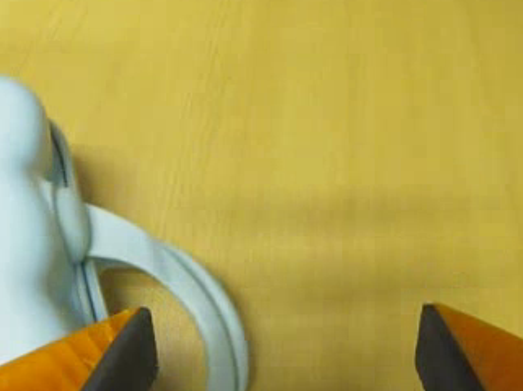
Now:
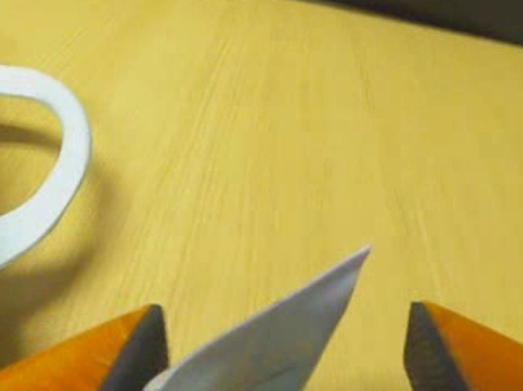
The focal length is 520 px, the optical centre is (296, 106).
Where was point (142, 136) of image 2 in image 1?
[331, 169]
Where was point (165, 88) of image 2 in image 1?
[332, 105]
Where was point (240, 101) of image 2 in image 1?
[396, 115]
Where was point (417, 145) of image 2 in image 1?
out of view
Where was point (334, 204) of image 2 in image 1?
[478, 222]
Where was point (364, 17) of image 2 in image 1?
out of view
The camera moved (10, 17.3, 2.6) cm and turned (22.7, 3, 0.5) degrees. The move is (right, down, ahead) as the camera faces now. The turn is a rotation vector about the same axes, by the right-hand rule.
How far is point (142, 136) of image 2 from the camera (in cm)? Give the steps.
Match in image 1: (331, 169)
Lens distortion: too large to triangulate
Depth by eye ≈ 30.1 cm
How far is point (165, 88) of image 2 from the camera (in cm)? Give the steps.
Match in image 1: (332, 105)
Lens distortion: small
Corrected for the turn = (332, 105) rotated by (-22.7, -3, -0.5) degrees = (307, 322)
Shift in y = 322 − 88 = 234 px
Pixels from centre = 322 − 106 = 216 px
Depth = (focal length × move down − pixels from centre × move ahead) ÷ shift = (520 × 17.3 − 216 × 2.6) ÷ 234 = (8996 − 561.6) ÷ 234 = 8434.4 ÷ 234 = 36.0 cm
